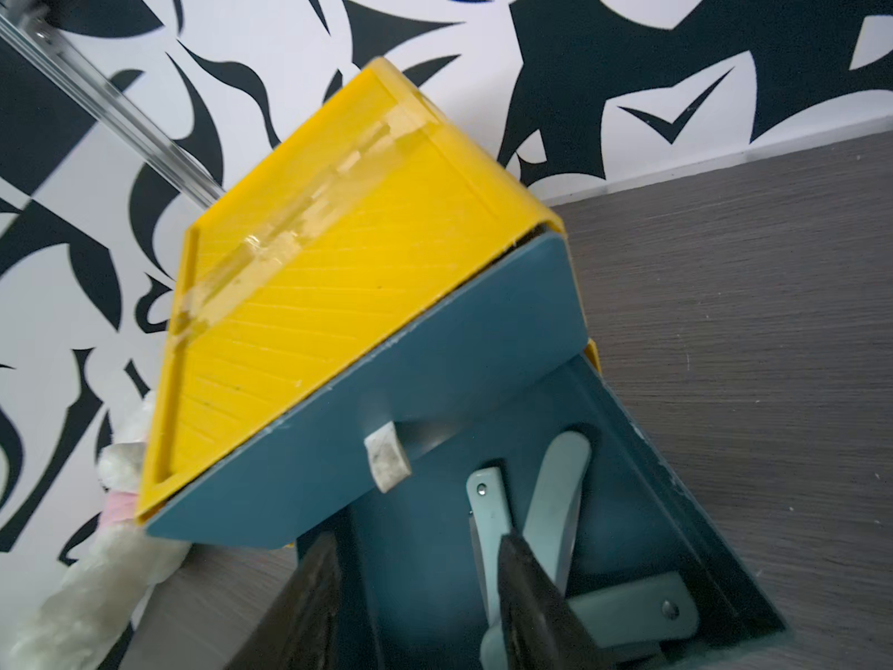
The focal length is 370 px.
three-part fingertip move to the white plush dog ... left 283 mm, down 237 mm and forward 99 mm
